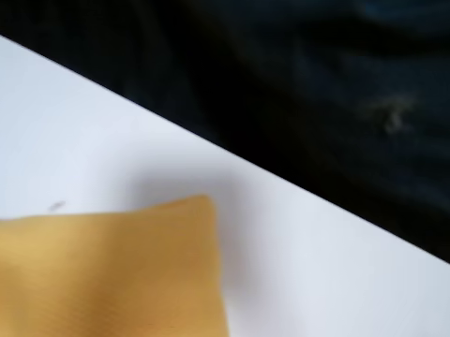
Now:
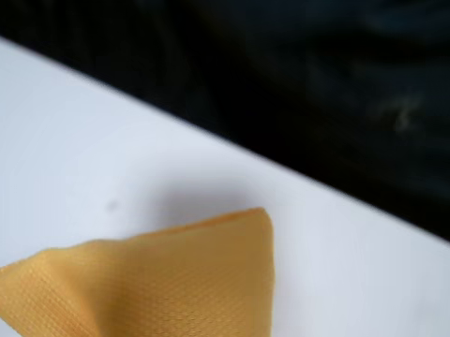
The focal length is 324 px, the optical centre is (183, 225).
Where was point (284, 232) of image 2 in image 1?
[266, 229]
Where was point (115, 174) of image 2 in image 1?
[67, 154]
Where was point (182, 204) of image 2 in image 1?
[147, 193]
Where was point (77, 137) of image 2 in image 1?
[22, 107]
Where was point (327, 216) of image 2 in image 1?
[316, 211]
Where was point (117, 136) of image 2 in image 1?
[72, 107]
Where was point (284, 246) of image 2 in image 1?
[265, 246]
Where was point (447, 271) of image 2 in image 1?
[448, 278]
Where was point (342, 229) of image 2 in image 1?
[332, 227]
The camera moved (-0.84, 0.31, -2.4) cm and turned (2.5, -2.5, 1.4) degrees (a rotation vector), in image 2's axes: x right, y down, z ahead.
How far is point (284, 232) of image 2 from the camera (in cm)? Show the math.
In image 1: (266, 229)
Lens distortion: small
Corrected for the turn = (266, 229) rotated by (-2.5, 2.5, -1.4) degrees = (282, 241)
Parallax in y = 241 − 232 = 9 px, too small to triangulate
Depth by eye ≈ 15.2 cm
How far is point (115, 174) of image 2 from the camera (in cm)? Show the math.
In image 1: (67, 154)
Lens distortion: small
Corrected for the turn = (67, 154) rotated by (-2.5, 2.5, -1.4) degrees = (82, 172)
Parallax in x = 82 − 115 = -33 px
Pixels from centre = 82 − 183 = -101 px
Depth = (focal length × move right − pixels from centre × move ahead) ÷ parallax = (324 × (-0.84) − (-101) × (-2.4)) ÷ (-33) = (-272.16 − 242.4) ÷ (-33) = -514.56 ÷ (-33) = 15.6 cm
